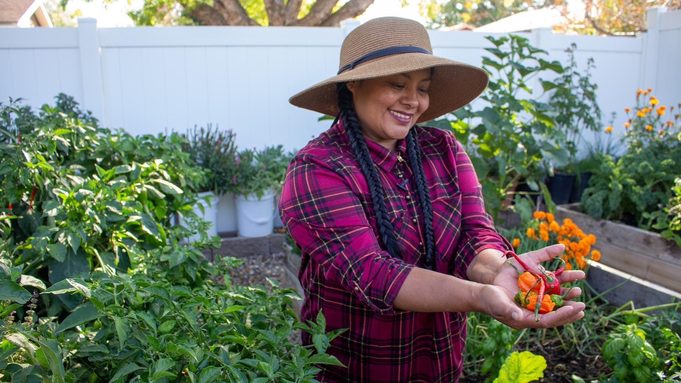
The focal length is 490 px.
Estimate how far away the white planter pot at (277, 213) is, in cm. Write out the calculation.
Endpoints: (276, 195), (279, 227)
True span ≈ 36.0 cm
Span in pixels = sqrt((279 - 276)^2 + (227 - 195)^2) = 32 px
Depth = focal length * true span / span in pixels = 490 * 36.0 / 32 = 551.2 cm
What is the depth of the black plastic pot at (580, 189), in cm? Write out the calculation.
Endpoints: (584, 171), (576, 202)
True span ≈ 37.0 cm
Span in pixels = sqrt((584 - 576)^2 + (202 - 171)^2) = 32 px
Depth = focal length * true span / span in pixels = 490 * 37.0 / 32 = 566.6 cm
